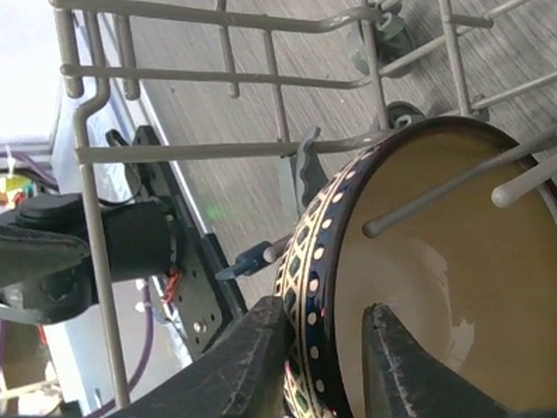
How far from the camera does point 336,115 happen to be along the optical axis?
0.339 meters

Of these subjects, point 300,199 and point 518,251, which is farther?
point 300,199

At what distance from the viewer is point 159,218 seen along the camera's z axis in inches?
19.74

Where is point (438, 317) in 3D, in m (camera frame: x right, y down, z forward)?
(0.047, 0.032, 0.174)

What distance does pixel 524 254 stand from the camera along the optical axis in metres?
0.181

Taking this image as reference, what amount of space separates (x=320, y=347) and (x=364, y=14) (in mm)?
201

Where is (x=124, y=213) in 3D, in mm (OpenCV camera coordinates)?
(-119, 4, 490)

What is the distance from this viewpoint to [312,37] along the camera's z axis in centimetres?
35.0

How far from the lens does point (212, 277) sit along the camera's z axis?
0.479 meters

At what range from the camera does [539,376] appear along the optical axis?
175mm

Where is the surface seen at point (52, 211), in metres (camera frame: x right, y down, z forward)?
(-0.153, 0.002, 0.430)

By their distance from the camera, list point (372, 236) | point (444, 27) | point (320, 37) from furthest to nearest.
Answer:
point (320, 37) → point (444, 27) → point (372, 236)

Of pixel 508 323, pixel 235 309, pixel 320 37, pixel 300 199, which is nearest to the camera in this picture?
pixel 508 323

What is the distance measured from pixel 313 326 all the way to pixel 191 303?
39.2 cm

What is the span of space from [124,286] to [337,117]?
1.290 feet

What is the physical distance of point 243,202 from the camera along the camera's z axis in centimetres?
43.8

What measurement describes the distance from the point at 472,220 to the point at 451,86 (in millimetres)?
110

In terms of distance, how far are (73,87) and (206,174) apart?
27.1 cm

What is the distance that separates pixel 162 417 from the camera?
0.075m

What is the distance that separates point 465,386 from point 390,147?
0.080m

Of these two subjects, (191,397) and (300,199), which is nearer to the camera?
(191,397)

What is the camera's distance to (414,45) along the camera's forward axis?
0.940ft

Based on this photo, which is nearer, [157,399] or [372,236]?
[157,399]
